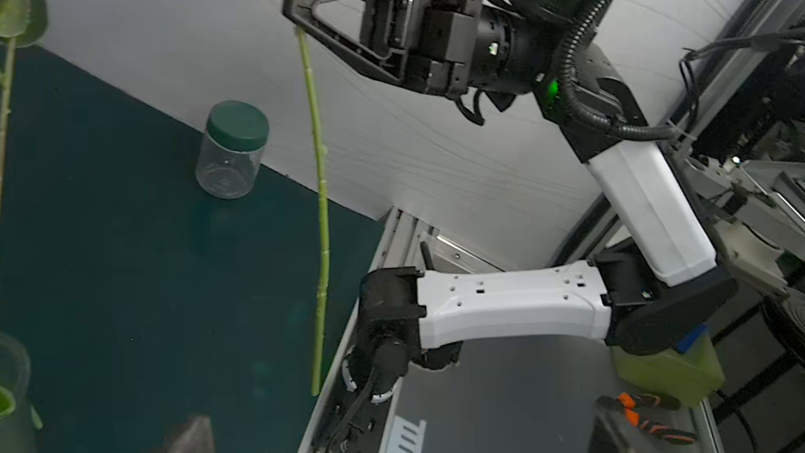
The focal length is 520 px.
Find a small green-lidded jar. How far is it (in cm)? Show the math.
Pixel: (235, 133)
Edges: (220, 197), (244, 102)
Apparent size = √((244 - 220)² + (197 - 102)²) = 98 px
Physical size ≈ 13.1 cm
Distance = focal length × physical size / apparent size = 520 × 13.1 / 98 = 69.5 cm
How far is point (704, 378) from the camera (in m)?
0.737
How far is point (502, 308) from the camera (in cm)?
52.3
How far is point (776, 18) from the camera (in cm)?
56.7
